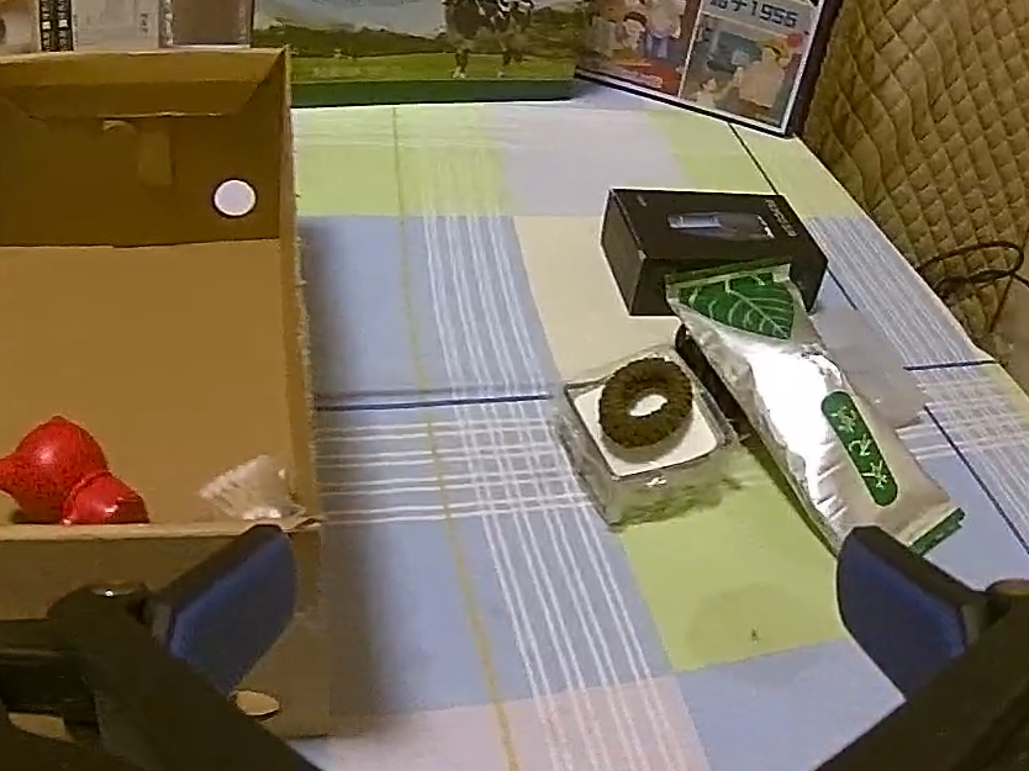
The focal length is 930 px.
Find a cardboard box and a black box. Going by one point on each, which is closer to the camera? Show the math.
Cardboard box: at (20, 252), depth ~ 49.1 cm
Black box: at (657, 230), depth ~ 55.4 cm
Compare the depths: 49.1 < 55.4
Answer: cardboard box
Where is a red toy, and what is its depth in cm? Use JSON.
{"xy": [53, 475], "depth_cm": 33.3}
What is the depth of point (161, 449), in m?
0.404
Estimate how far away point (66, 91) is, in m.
0.447
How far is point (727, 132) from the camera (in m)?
0.787
